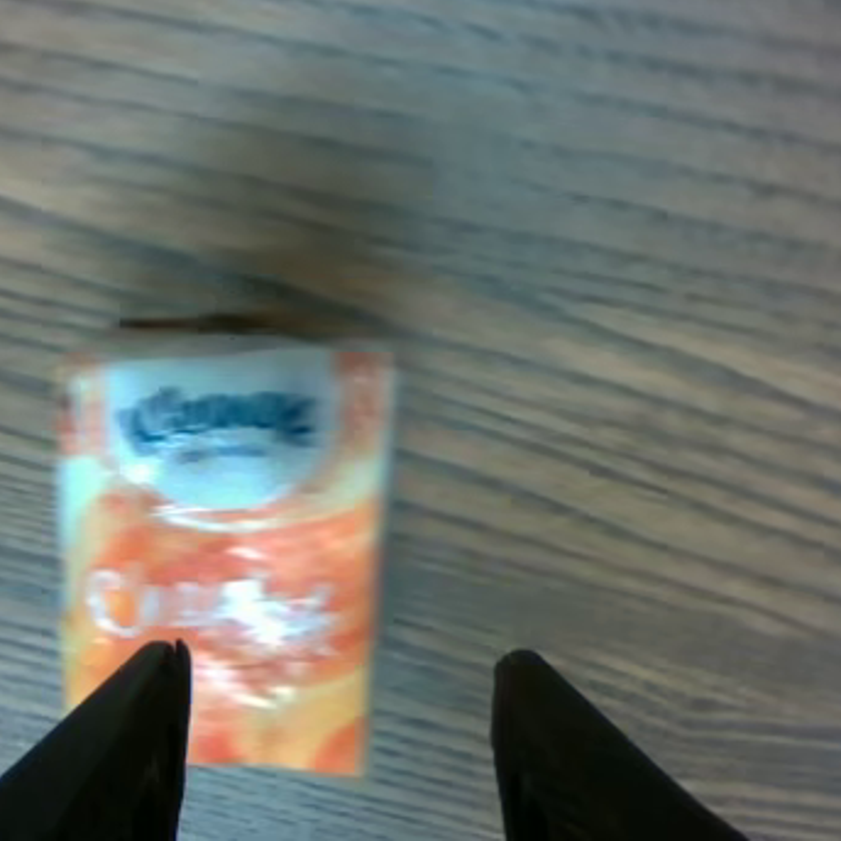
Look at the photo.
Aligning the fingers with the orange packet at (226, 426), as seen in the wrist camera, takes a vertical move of 0.02 metres up.
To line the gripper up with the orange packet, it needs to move 0.02 metres left.
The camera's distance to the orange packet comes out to 0.12 metres.
